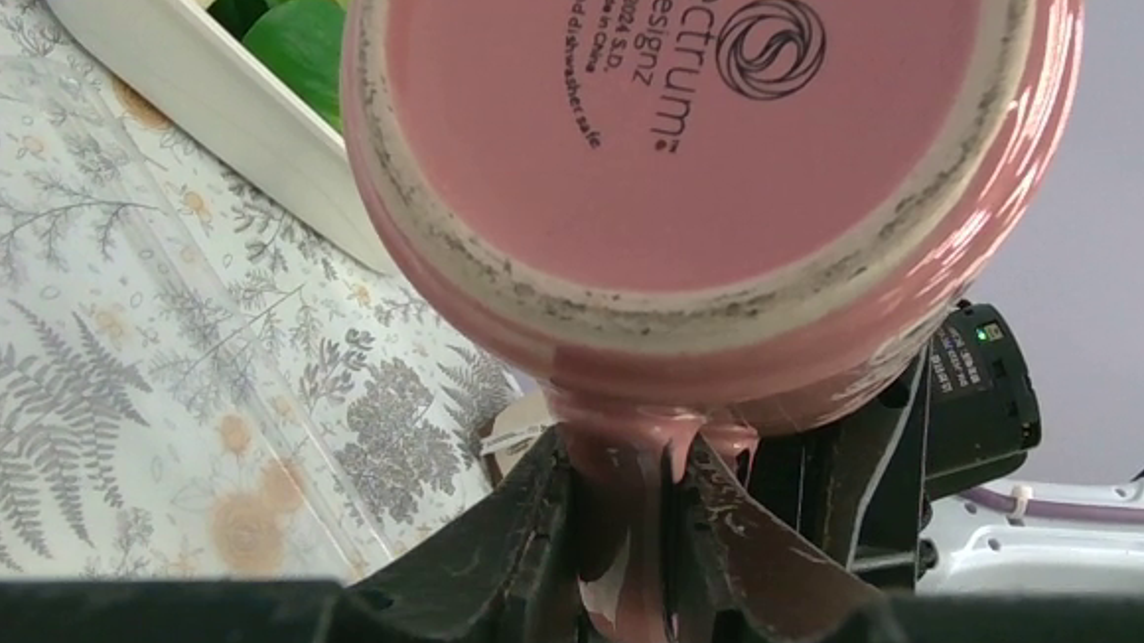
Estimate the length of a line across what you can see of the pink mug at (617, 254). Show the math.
Real span ≈ 6.5 cm
Endpoints: (393, 254), (989, 254)
Span in the image = 989 - 393 = 596 px
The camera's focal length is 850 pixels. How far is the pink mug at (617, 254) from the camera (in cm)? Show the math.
Depth = focal length · real span / span in the image = 850 · 6.5 / 596 = 9.3 cm
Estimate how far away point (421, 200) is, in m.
0.093
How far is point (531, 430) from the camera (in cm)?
63.9
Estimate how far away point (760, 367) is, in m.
0.089
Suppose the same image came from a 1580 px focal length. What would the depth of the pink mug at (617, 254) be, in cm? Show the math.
Depth = focal length · real span / span in the image = 1580 · 6.5 / 596 = 17.2 cm
